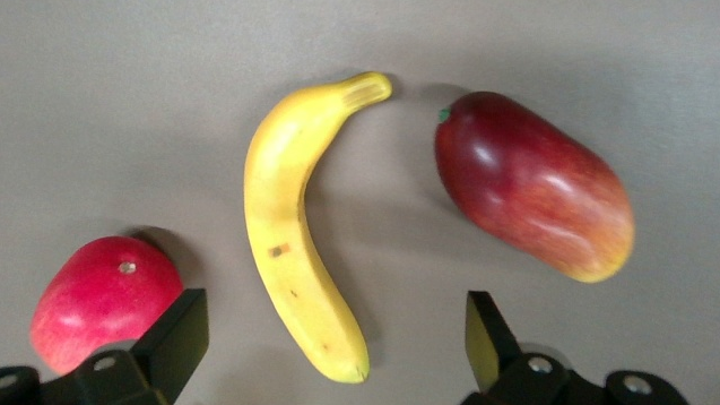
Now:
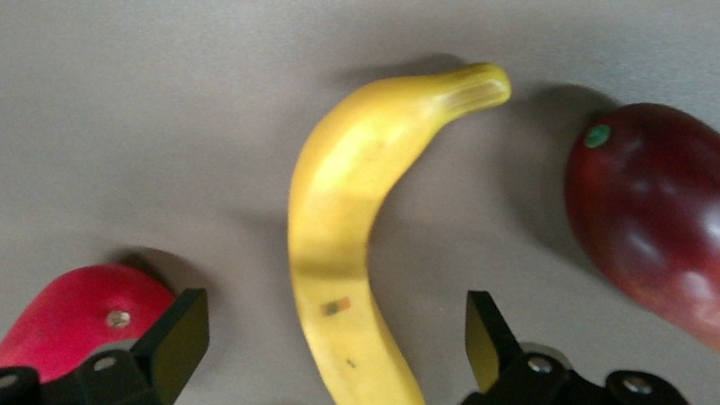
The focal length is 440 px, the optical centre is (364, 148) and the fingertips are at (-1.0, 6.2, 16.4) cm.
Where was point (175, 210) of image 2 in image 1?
[168, 196]
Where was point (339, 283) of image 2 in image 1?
[280, 233]
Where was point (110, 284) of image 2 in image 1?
[120, 246]
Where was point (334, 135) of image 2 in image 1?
[268, 128]
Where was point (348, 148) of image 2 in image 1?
[278, 136]
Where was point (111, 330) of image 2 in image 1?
[123, 274]
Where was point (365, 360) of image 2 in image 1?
[304, 291]
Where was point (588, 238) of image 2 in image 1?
[453, 190]
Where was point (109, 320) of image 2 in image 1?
[120, 268]
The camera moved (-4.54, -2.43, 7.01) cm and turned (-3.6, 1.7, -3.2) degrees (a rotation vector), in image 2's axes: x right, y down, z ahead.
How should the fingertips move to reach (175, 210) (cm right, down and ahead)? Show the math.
In image 1: (168, 196)
Lens distortion: small
Without the rotation = (168, 196) rotated by (3.6, -1.7, 3.2) degrees = (151, 157)
Parallax in y = 157 - 210 = -53 px
Pixels from centre = 157 - 148 = 9 px
Depth = (focal length * move down - pixels from centre * move ahead) / parallax = (440 * (-2.43) - 9 * 7.01) / (-53) = (-1069.2 - 63.09) / (-53) = -1132.29 / (-53) = 21.4 cm
Right of the camera = (x - centre x) * depth / focal length = (175 - 364) * 21.4 / 440 = -9.2 cm
Down from the camera = (y - centre y) * depth / focal length = (210 - 148) * 21.4 / 440 = 3.0 cm
Offset = (right, down, depth) - fingertips = (-9.2, 3.0, 21.4) - (-1.0, 6.2, 16.4) = (-8.2, -3.2, 5.0) cm
Between the fingers? no
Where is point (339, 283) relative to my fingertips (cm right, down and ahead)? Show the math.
In image 1: (280, 233)
Lens distortion: small
Without the rotation = (280, 233) rotated by (3.6, -1.7, 3.2) degrees = (263, 200)
Parallax in y = 200 - 283 = -83 px
Pixels from centre = 200 - 148 = 52 px
Depth = (focal length * move down - pixels from centre * move ahead) / parallax = (440 * (-2.43) - 52 * 7.01) / (-83) = (-1069.2 - 364.52) / (-83) = -1433.72 / (-83) = 17.3 cm
Right of the camera = (x - centre x) * depth / focal length = (339 - 364) * 17.3 / 440 = -1.0 cm
Down from the camera = (y - centre y) * depth / focal length = (283 - 148) * 17.3 / 440 = 5.3 cm
Offset = (right, down, depth) - fingertips = (-1.0, 5.3, 17.3) - (-1.0, 6.2, 16.4) = (0.0, -0.9, 0.9) cm
Between the fingers? maybe
